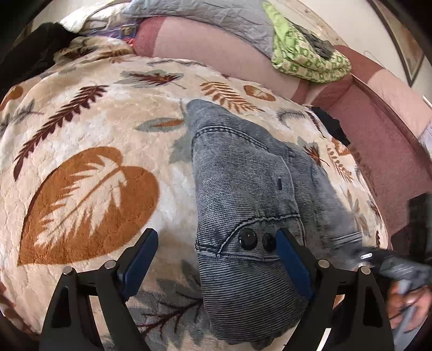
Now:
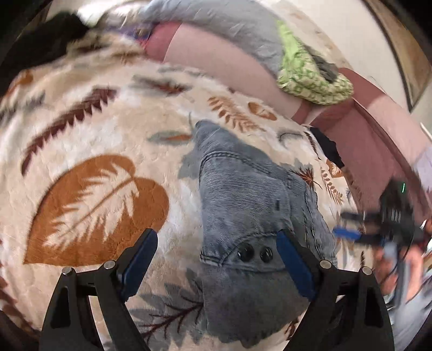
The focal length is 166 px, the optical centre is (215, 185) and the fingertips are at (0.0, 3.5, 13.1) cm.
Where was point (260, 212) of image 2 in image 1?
[260, 193]
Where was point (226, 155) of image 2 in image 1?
[218, 129]
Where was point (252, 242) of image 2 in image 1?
[254, 227]
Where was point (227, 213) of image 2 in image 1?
[223, 194]
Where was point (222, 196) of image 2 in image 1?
[216, 173]
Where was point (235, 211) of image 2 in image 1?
[232, 191]
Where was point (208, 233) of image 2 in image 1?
[202, 218]
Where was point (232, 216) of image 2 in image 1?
[229, 196]
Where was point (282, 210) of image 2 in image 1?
[285, 189]
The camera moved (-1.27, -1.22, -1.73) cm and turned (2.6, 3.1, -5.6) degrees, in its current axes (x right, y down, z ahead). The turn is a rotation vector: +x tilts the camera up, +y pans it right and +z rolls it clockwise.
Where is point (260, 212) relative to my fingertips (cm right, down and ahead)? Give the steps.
Match in image 1: (260, 193)
Lens distortion: small
With the camera's turn undone = (260, 193) rotated by (-2.6, -3.1, 5.6) degrees = (249, 204)
Shift in x = 249 − 260 = -11 px
Pixels from centre = 249 − 215 = 34 px
Depth = (focal length × move right − pixels from centre × move ahead) ÷ shift = (166 × (-1.27) − 34 × (-1.73)) ÷ (-11) = (-210.82 − (-58.82)) ÷ (-11) = -152 ÷ (-11) = 13.8 cm
Right of the camera ≈ 3.9 cm
Down from the camera ≈ 2.3 cm
From the fingertips = (right, down, depth) − fingertips = (3.9, 2.3, 13.8) − (0.0, 3.5, 13.1) = (3.9, -1.2, 0.7) cm
Is that point where the fingertips would close? maybe
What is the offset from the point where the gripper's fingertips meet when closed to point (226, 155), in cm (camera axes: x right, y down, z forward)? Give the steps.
Match in image 1: (218, 129)
Lens distortion: small
With the camera's turn undone = (218, 129) rotated by (-2.6, -3.1, 5.6) degrees = (214, 137)
Shift in y = 137 − 155 = -18 px
Pixels from centre = 137 − 185 = -48 px
Depth = (focal length × move down − pixels from centre × move ahead) ÷ shift = (166 × (-1.22) − (-48) × (-1.73)) ÷ (-18) = (-202.52 − 83.04) ÷ (-18) = -285.56 ÷ (-18) = 15.9 cm
Right of the camera = (x − centre x) × depth ÷ focal length = (226 − 215) × 15.9 ÷ 166 = 1.1 cm
Down from the camera = (y − centre y) × depth ÷ focal length = (155 − 185) × 15.9 ÷ 166 = -2.9 cm
From the fingertips = (right, down, depth) − fingertips = (1.1, -2.9, 15.9) − (0.0, 3.5, 13.1) = (1.1, -6.4, 2.8) cm
Is that point where the fingertips would close? no
